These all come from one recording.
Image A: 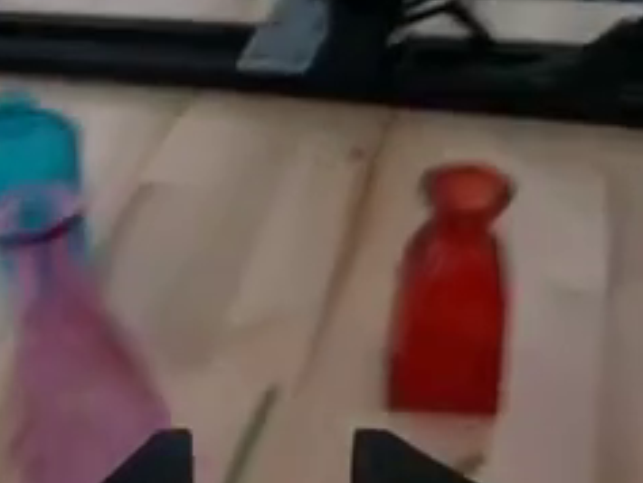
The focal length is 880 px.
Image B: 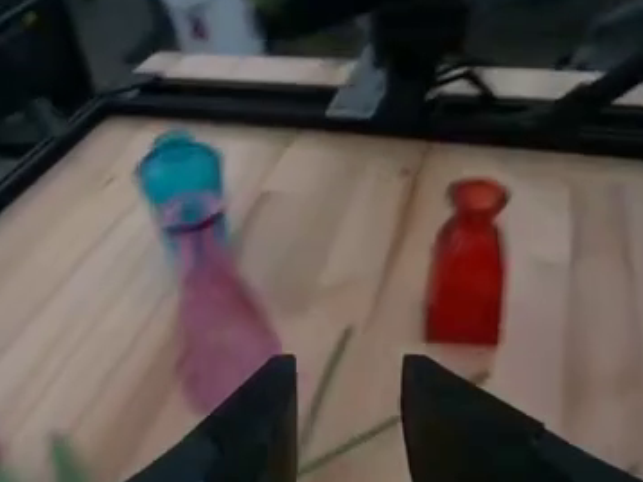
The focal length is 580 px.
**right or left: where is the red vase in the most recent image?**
right

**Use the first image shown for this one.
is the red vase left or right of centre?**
right

